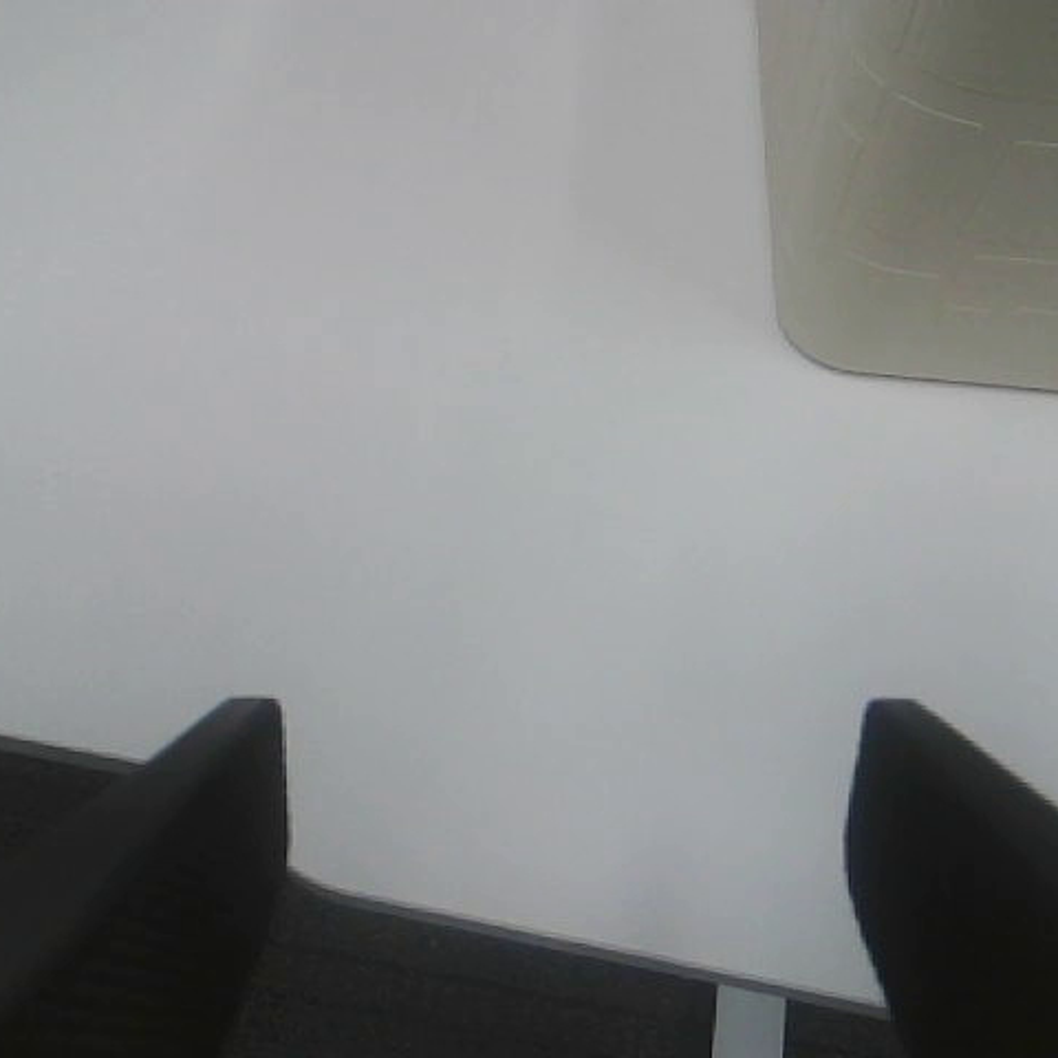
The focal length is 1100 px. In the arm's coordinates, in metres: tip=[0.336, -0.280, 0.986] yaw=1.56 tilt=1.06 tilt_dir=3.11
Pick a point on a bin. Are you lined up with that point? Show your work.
Bin: at (1012, 221)
Going straight down, the gripper lands: below the image
Error right in the image ≈ 0.128 m
Error up in the image ≈ 0.200 m
Image right, in the arm's axes = (cos(yaw), sin(yaw)) = (cos(1.56), sin(1.56)) = (0.011, 1.000)
Image up, in the arm's axes = (-sin(yaw), cos(yaw)) = (-1.000, 0.011)
Move = error right * image right + error up * image up = 0.128 * (0.011, 1.000) + 0.200 * (-1.000, 0.011) = (-0.199, 0.130) m
New position = tip + move = (0.336, -0.280) + (-0.199, 0.130) = (0.137, -0.150) m
Distance to move = sqrt((-0.199)^2 + 0.130^2) = 0.238 m
Lined up (within 0.02 m)? 0.238 >= 0.02, so no
